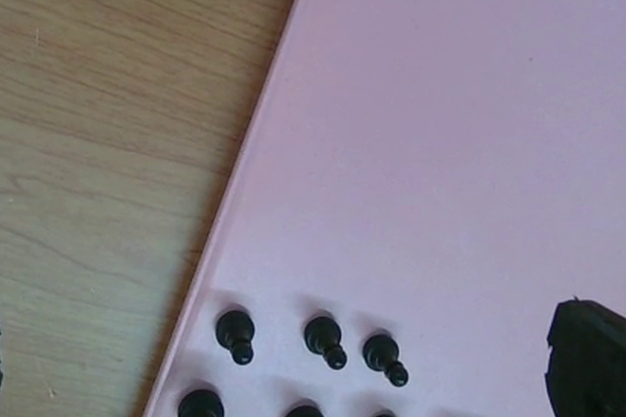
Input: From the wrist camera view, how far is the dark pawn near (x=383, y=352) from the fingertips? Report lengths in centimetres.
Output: 17.5 centimetres.
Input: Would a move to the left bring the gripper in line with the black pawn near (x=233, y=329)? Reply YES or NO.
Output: YES.
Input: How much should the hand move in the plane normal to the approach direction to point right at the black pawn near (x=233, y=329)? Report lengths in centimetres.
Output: Left: 1.6 centimetres; down: 10.0 centimetres.
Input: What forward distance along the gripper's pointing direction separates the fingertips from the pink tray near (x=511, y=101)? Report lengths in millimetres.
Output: 162 millimetres.
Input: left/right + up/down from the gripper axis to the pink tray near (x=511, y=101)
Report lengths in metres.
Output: Right: 0.101 metres; down: 0.026 metres.
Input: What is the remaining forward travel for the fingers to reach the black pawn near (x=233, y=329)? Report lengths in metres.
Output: 0.106 metres.
